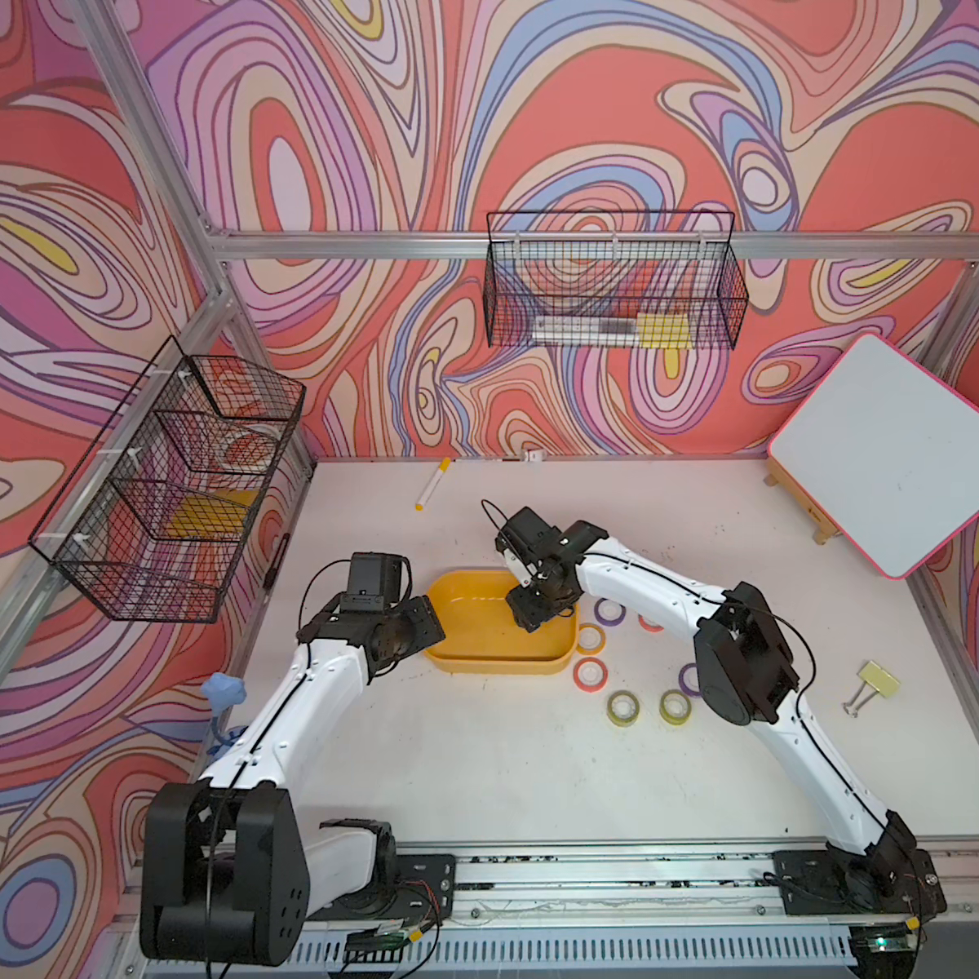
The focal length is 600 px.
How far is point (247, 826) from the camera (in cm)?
40.4
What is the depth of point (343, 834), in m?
0.63
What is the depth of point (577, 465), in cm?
123.9
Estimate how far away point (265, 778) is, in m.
0.44
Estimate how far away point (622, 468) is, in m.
1.25
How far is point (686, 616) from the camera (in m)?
0.62
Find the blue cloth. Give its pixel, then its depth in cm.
(223, 692), 67.0 cm
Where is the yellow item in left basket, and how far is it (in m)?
(212, 513), 0.725 m
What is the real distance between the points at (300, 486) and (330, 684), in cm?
80.5
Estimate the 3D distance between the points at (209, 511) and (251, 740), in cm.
36.4
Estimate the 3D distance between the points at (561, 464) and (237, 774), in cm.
87.9
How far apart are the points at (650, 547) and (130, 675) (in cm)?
79.6
